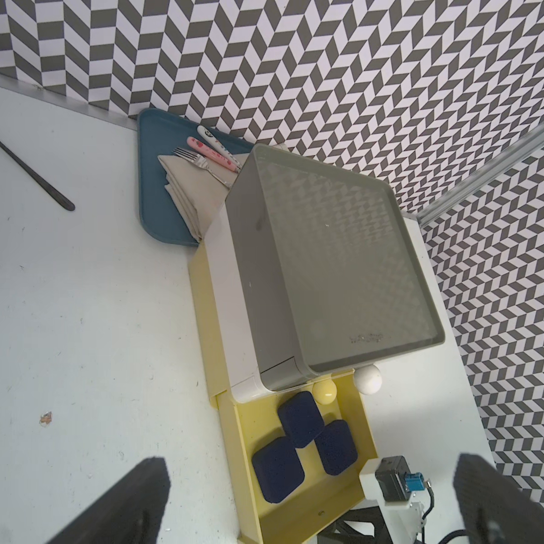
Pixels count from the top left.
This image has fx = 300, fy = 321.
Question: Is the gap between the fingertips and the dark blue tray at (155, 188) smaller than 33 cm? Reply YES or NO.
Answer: NO

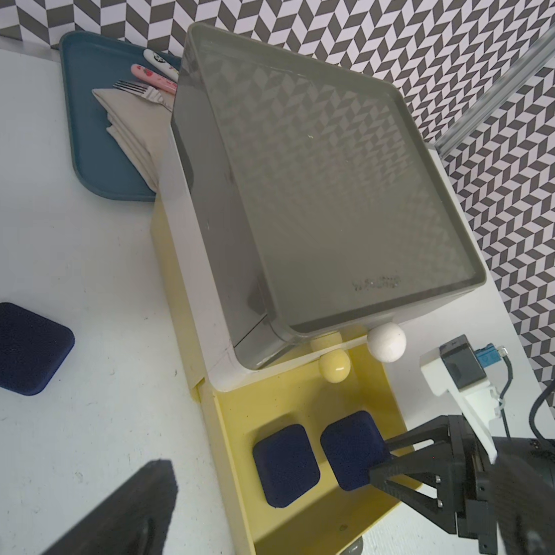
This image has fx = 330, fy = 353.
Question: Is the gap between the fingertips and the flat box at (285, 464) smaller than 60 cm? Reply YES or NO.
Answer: YES

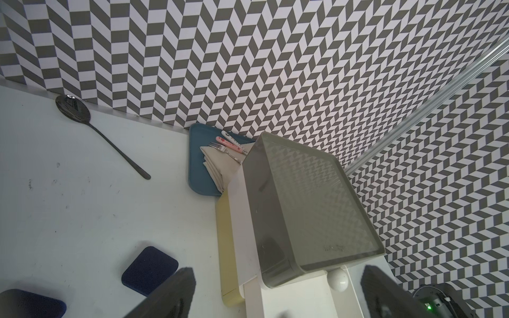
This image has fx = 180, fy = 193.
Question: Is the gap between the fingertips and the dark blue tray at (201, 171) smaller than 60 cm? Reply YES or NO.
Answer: YES

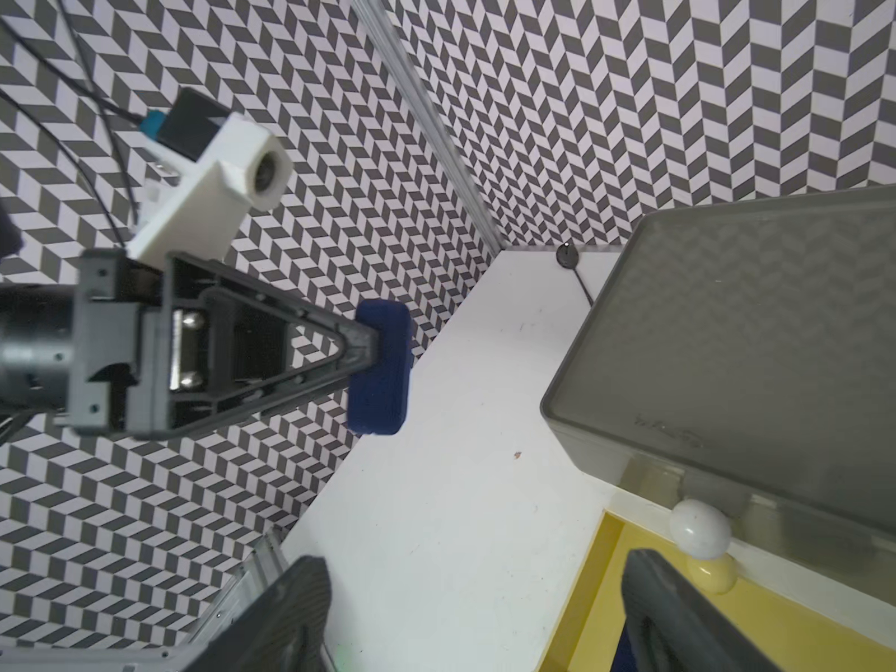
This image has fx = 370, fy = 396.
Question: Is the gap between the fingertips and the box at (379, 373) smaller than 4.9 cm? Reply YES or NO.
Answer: NO

